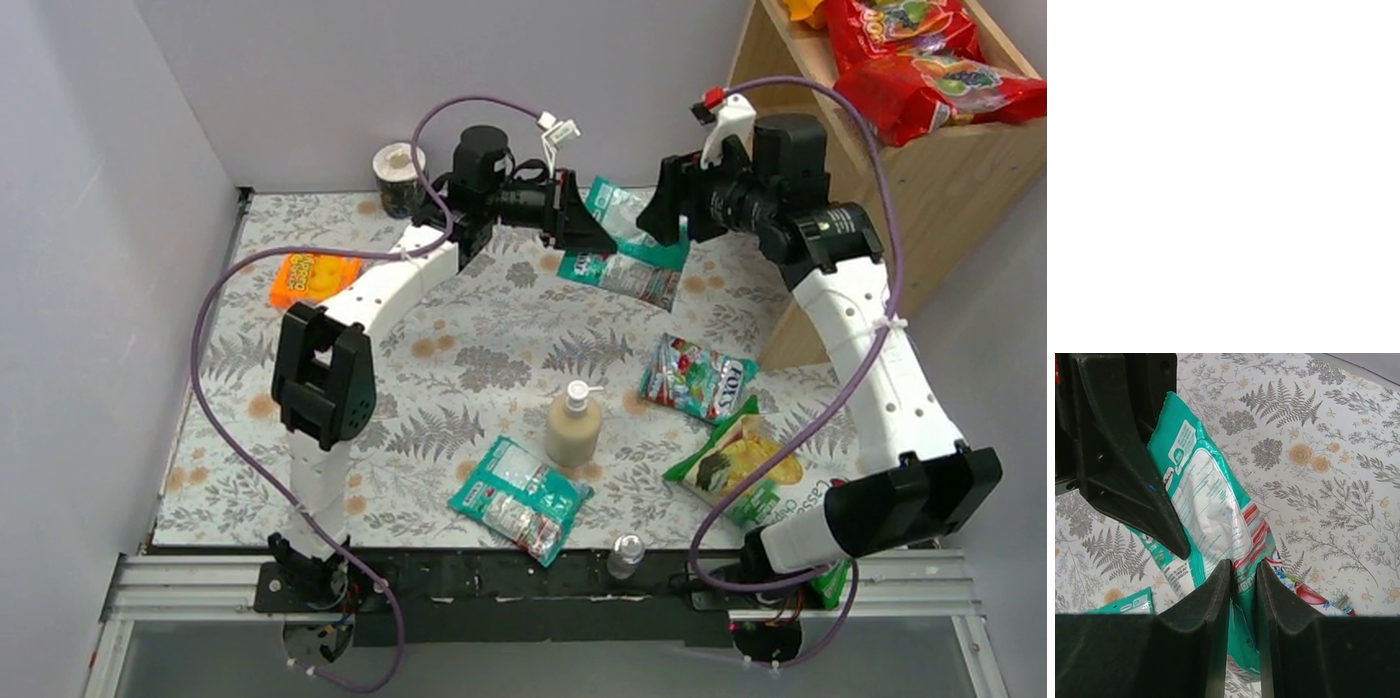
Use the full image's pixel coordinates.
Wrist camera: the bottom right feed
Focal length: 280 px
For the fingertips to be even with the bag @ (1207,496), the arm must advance 2.6 cm.
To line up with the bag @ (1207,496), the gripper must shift left.
